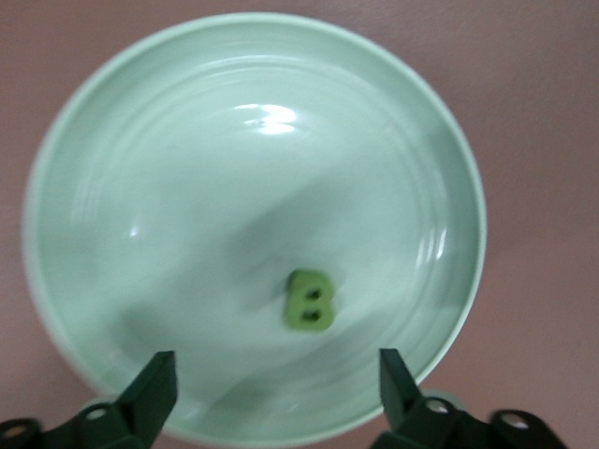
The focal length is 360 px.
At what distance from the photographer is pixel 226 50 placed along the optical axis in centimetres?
14.5

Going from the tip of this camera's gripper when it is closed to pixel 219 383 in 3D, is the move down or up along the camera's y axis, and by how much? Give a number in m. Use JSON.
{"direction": "down", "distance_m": 0.023}

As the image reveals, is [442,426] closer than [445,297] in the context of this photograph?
Yes

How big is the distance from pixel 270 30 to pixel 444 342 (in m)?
0.160

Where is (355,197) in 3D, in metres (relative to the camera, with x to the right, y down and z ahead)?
(0.026, -0.014, 0.177)

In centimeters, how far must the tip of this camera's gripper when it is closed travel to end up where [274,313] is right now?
2.9

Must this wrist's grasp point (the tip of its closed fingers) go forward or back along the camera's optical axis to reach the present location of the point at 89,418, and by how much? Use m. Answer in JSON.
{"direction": "back", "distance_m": 0.062}

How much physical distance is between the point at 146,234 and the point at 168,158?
39 millimetres

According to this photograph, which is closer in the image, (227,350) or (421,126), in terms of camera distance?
(421,126)

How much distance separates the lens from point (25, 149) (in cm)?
16.3

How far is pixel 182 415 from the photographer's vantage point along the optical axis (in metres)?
0.180

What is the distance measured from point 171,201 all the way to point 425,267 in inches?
5.06

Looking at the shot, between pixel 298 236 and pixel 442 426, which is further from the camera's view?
pixel 298 236

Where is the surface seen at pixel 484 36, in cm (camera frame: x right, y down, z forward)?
(8.4, -8.7, 16.5)

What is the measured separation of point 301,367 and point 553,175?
0.542 ft

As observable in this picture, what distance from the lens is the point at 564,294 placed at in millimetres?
203

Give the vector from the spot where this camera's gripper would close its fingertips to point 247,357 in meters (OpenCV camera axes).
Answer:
(-0.018, 0.010, 0.028)

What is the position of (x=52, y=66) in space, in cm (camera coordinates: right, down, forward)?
(-10.8, -6.9, 15.6)

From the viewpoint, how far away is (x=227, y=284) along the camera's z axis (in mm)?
184

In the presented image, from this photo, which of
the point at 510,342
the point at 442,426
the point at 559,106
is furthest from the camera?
the point at 510,342

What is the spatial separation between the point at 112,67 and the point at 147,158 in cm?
4.2

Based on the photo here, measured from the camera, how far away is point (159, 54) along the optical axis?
0.138m

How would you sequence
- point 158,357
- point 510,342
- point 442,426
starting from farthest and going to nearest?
1. point 510,342
2. point 158,357
3. point 442,426

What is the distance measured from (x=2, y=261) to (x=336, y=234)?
0.165 metres

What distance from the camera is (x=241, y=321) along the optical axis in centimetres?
18.8

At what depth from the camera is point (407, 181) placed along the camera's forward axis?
0.174 meters

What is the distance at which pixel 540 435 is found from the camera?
0.298 ft
